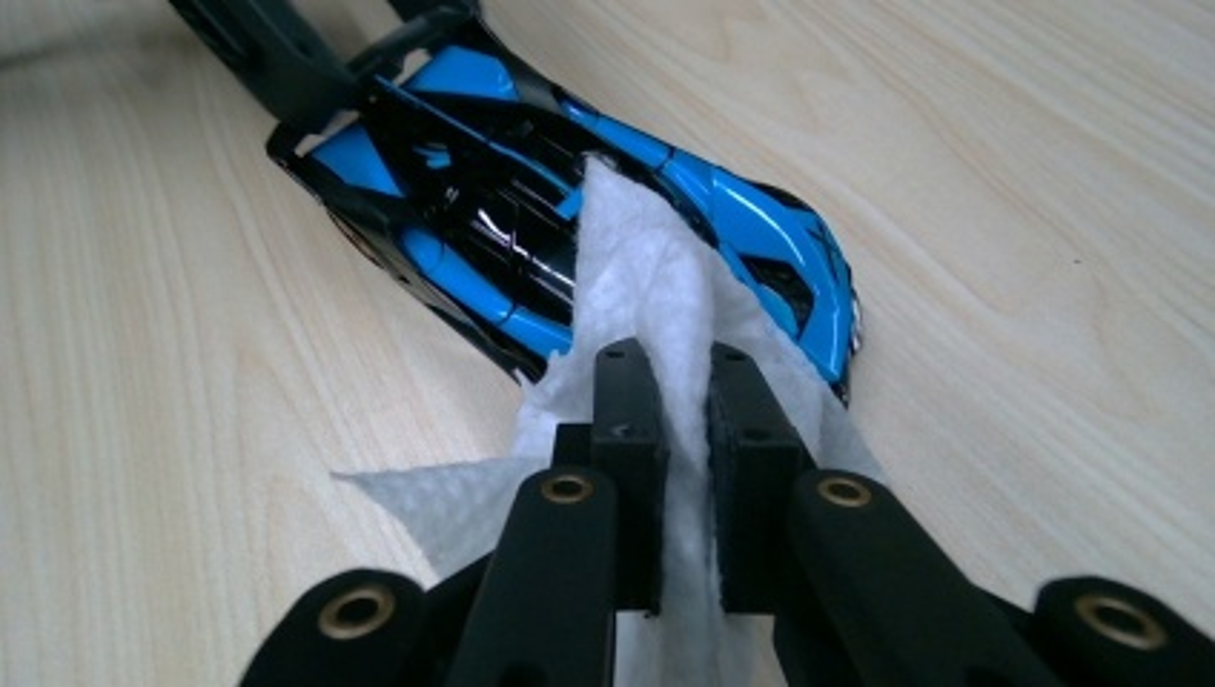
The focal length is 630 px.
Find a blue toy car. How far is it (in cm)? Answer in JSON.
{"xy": [445, 176], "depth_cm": 15.0}
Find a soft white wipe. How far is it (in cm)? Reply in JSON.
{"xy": [660, 293], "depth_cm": 9.3}
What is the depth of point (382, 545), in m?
0.126
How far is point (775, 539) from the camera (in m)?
0.073
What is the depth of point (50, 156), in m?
0.220
